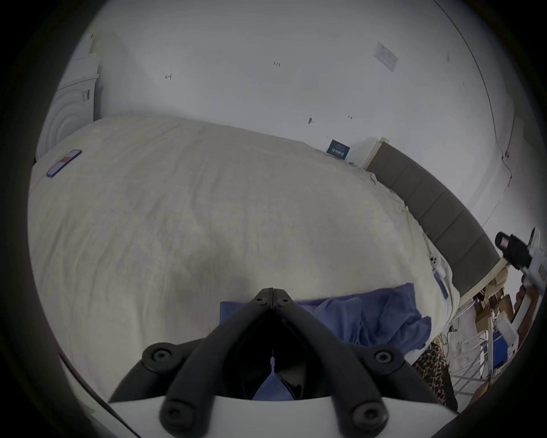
distance from camera to the spot at (351, 105)?
Answer: 86.4 cm
distance from camera to the spot at (255, 235)?
Answer: 29.3 cm
distance from camera to the spot at (192, 261)?
Answer: 21.1 cm
distance from camera to the spot at (146, 269)?
Answer: 17.1 cm
distance from camera to the spot at (299, 94)?
Answer: 81.4 cm
distance from camera to the spot at (231, 290)?
Answer: 20.5 cm
Estimate the camera's range to the spot at (149, 257).
Answer: 18.4 cm
